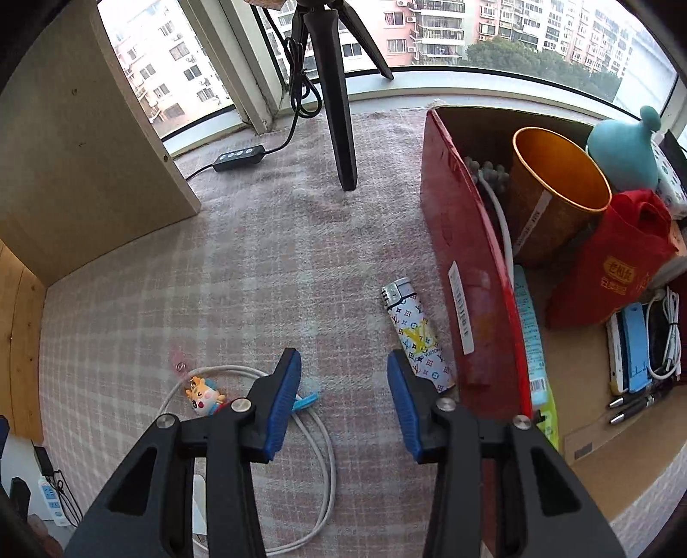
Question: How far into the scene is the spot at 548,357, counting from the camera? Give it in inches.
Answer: 5.5

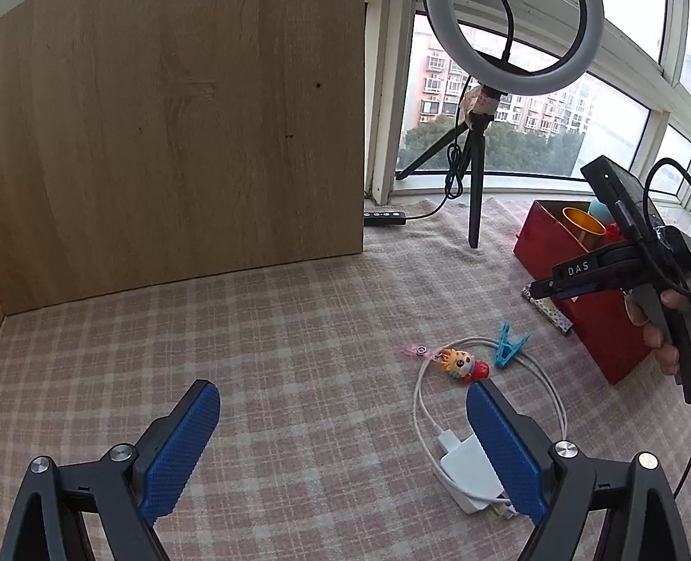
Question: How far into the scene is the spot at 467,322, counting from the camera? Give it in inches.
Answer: 13.2

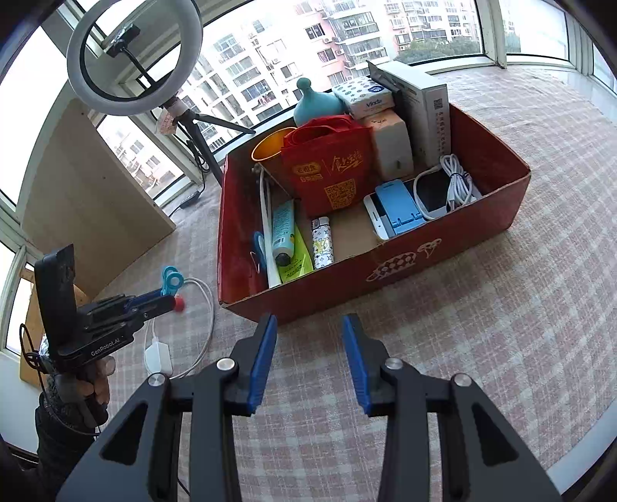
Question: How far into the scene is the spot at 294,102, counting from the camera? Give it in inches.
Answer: 17.7

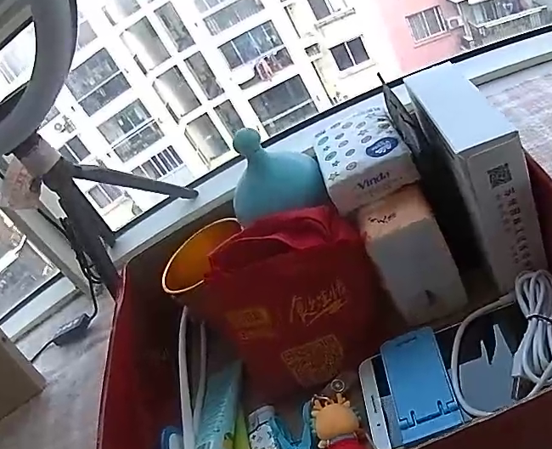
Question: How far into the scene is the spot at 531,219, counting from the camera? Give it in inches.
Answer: 10.6

